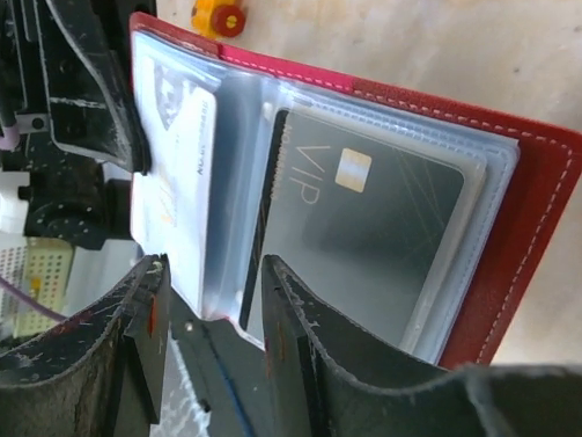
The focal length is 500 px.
- lateral correction for the grey-silver VIP card: right
- sideways offset of the red cover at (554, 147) from fingertips (cm; positive means right): +8
